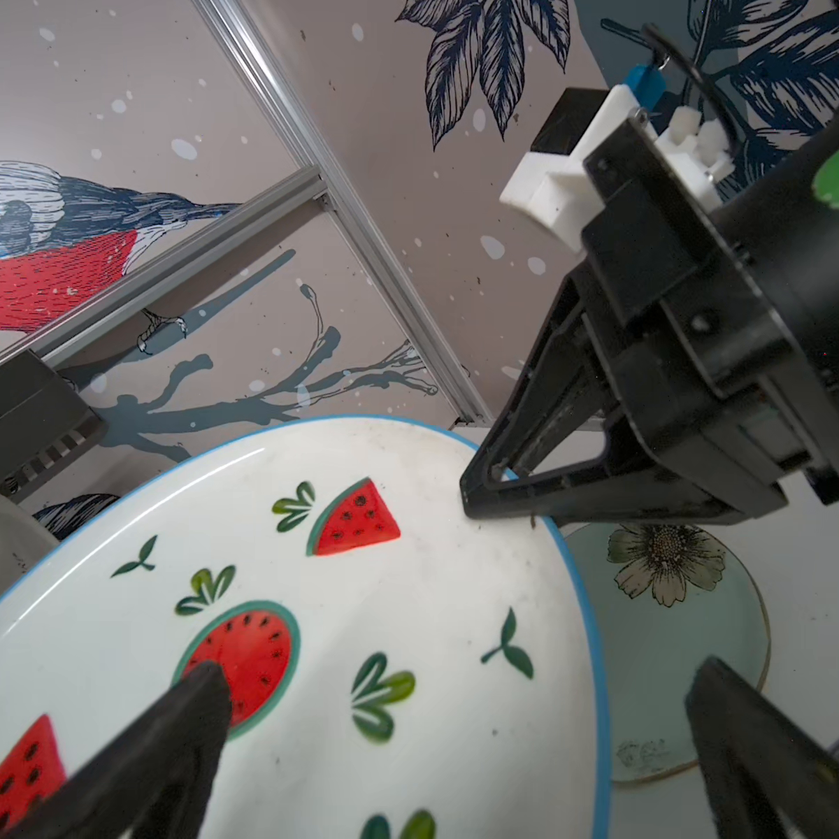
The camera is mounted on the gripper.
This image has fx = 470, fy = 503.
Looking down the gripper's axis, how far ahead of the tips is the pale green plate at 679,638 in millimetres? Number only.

171

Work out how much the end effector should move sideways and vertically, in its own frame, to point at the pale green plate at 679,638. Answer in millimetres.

165 to the right, 202 down

